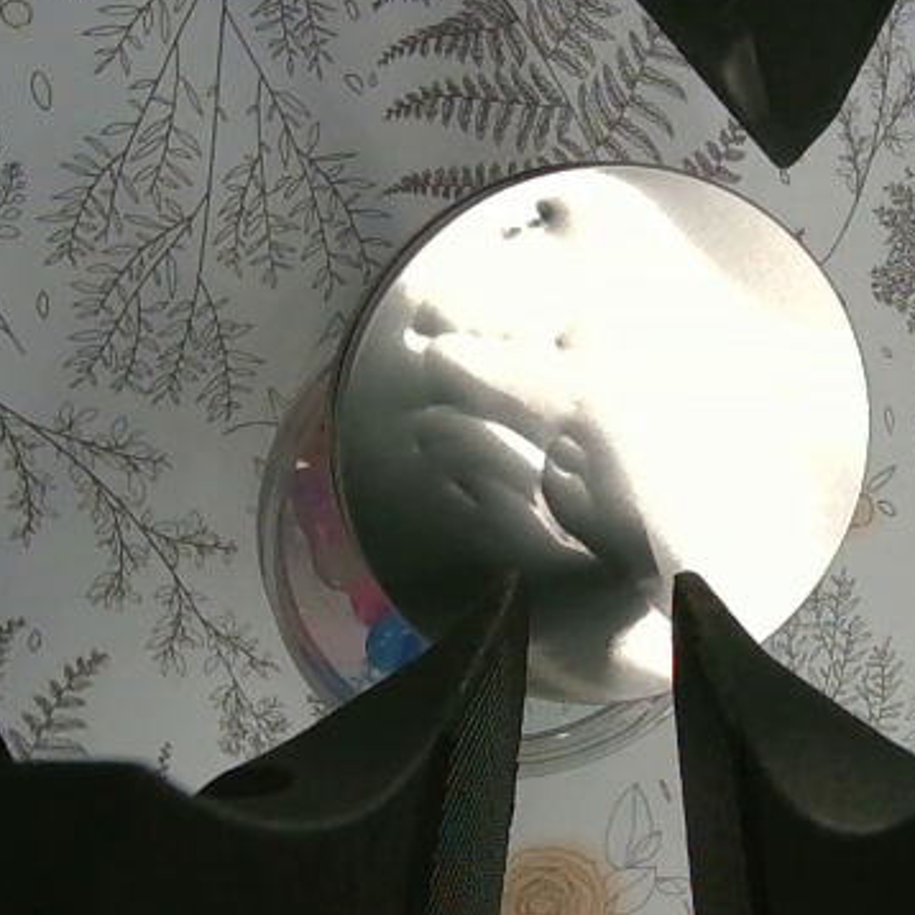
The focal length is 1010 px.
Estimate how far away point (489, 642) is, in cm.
11.2
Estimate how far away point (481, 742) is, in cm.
9.7
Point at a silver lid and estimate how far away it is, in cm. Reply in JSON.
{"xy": [601, 387], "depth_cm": 15.5}
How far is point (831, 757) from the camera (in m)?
0.080
